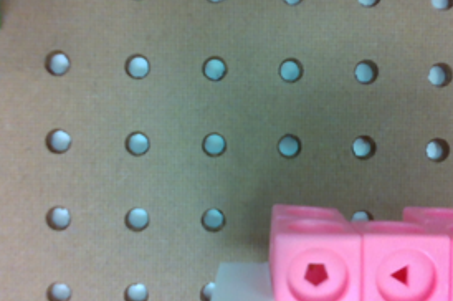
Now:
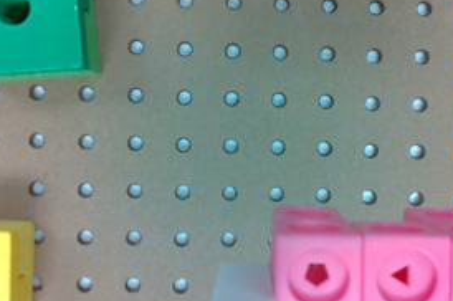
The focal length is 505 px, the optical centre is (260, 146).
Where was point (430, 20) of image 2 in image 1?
out of view
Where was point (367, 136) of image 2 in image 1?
[432, 127]
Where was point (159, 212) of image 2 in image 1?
[99, 252]
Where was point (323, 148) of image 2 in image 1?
[360, 146]
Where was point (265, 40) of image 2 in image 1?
out of view
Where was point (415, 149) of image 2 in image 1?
out of view
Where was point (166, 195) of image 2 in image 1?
[110, 225]
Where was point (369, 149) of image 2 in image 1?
[434, 148]
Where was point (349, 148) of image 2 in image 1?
[403, 146]
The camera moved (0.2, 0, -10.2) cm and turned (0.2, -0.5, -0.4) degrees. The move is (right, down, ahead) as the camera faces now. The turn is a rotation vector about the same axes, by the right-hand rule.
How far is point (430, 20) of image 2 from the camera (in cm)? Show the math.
Same point in image 1: out of view, so can't triangulate
Depth ≈ 27.4 cm
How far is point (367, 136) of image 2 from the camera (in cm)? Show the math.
Same point in image 1: (432, 127)
Lens distortion: small
With the camera's turn undone = (432, 127) rotated by (-0.2, 0.5, 0.4) degrees = (437, 130)
Parallax in x = 437 − 367 = 70 px
Pixels from centre = 437 − 260 = 177 px
Depth = (focal length × move right − pixels from centre × move ahead) ÷ parallax = (505 × 0.2 − 177 × (-10.2)) ÷ 70 = (101 − (-1805.4)) ÷ 70 = 1906.4 ÷ 70 = 27.2 cm
